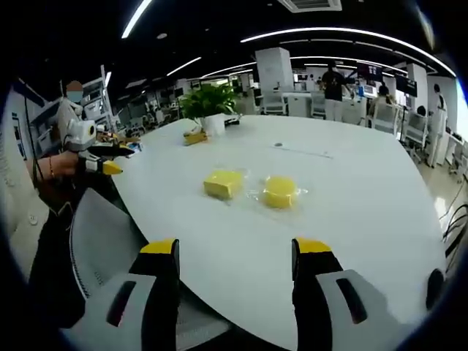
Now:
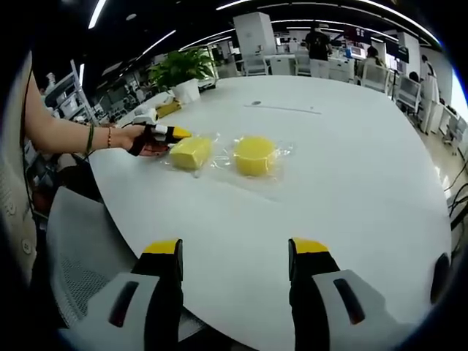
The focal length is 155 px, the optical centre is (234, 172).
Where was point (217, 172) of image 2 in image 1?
[248, 203]
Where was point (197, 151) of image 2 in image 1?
[231, 184]
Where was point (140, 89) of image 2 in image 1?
[160, 110]
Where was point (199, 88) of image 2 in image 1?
[225, 122]
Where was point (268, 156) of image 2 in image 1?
[291, 194]
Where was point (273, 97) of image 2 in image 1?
[293, 140]
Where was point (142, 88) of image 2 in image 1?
[162, 110]
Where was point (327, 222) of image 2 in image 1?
[336, 245]
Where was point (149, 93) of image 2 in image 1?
[168, 115]
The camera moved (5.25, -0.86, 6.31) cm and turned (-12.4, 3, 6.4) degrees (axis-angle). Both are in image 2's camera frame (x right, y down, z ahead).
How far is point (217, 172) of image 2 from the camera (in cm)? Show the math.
Same point in image 1: (248, 203)
Lens distortion: small
With the camera's turn undone = (248, 203) rotated by (12.4, -3, -6.4) degrees = (241, 168)
Shift in x = 241 - 217 = 24 px
Pixels from centre = 241 - 234 = 7 px
Depth = (focal length × move right - pixels from centre × move ahead) / shift = (155 × 5.25 - 7 × 6.31) / 24 = (813.75 - 44.17) / 24 = 769.58 / 24 = 32.1 cm
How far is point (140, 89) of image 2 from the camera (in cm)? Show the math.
Same point in image 1: (160, 110)
Lens distortion: too large to triangulate
Depth ≈ 425.2 cm
